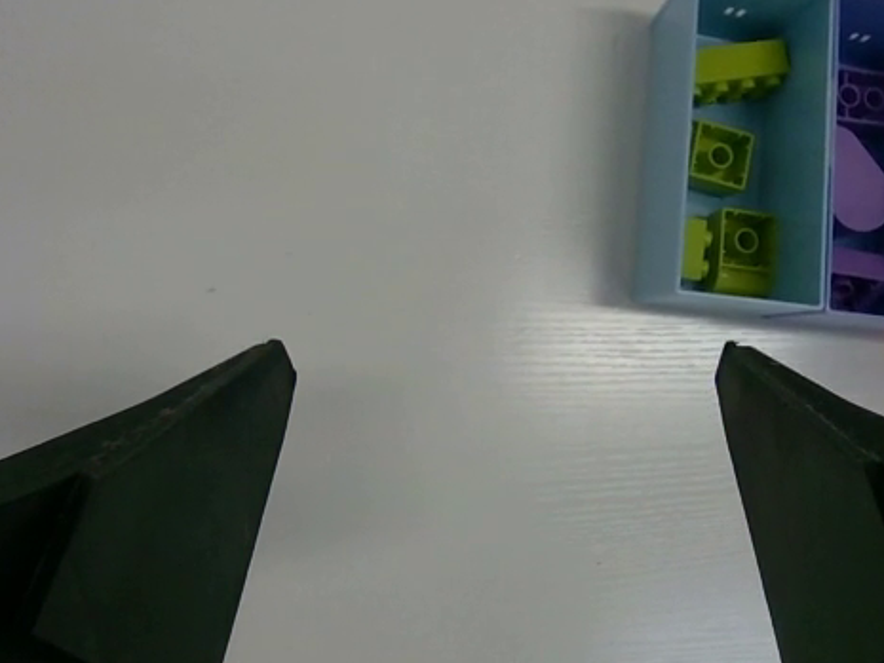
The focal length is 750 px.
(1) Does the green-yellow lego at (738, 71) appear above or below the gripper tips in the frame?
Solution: In the frame, the green-yellow lego at (738, 71) is above the gripper tips.
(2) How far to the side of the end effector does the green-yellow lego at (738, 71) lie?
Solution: It comes to 11.6cm right.
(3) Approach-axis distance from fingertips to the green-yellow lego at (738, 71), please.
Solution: About 25.2cm along the axis.
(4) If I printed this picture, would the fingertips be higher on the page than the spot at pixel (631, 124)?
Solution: No.
